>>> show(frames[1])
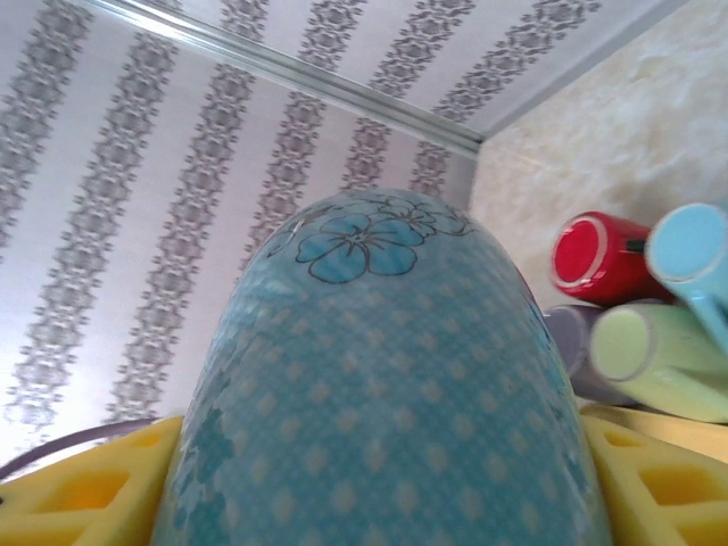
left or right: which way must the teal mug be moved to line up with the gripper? left
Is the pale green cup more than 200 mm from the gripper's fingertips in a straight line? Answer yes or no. yes
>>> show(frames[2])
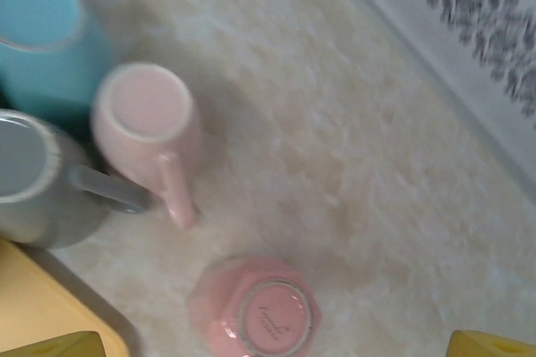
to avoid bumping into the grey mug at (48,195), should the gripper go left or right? right
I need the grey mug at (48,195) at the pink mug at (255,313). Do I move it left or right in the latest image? right
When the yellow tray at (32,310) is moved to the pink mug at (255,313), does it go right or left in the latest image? right
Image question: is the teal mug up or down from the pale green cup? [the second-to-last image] up
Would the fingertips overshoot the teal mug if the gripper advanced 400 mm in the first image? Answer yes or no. yes
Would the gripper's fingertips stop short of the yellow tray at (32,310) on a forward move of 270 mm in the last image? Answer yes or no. no
